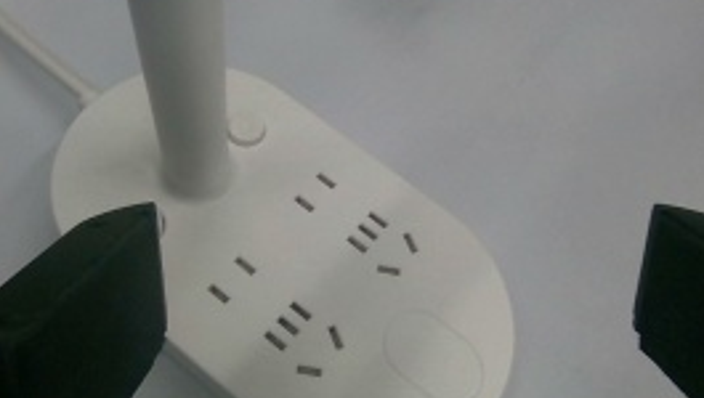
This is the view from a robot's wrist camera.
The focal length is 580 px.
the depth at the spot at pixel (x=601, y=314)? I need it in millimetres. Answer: 243
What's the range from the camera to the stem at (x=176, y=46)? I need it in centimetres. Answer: 13.4
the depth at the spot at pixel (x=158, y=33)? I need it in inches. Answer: 5.2
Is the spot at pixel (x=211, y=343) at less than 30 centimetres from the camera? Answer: Yes.
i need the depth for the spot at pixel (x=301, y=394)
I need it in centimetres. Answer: 17.7
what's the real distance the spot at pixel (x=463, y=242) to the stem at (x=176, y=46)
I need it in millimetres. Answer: 123
